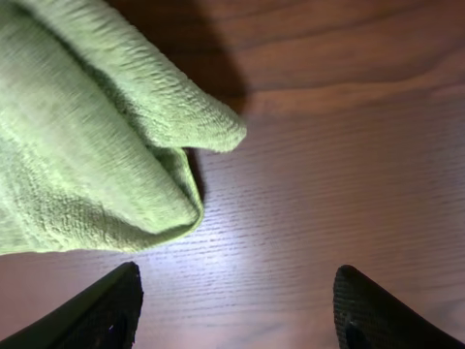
Query: Going 7 cm along the direction the fingers point: short of the cloth near (11, 197) still?
Result: yes
Query: How far left or right of the fingertips is the cloth near (11, 197)? In cm, please.
Result: 14.7 cm to the left
